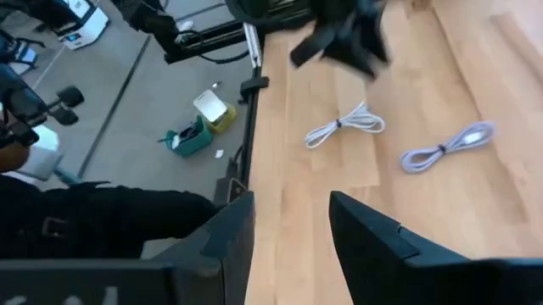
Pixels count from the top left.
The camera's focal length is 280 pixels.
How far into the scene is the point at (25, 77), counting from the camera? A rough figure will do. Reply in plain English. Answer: It's about 348 centimeters away.
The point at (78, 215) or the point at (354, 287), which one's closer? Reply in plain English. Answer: The point at (354, 287) is nearer.
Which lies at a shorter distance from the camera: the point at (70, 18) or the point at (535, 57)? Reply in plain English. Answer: That's the point at (535, 57).
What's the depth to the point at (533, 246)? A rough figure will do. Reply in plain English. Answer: It's 28 centimeters away.
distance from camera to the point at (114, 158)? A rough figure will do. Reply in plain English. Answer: I'd estimate 196 centimeters.
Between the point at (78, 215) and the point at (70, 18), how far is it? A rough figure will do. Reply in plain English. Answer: 363 centimeters
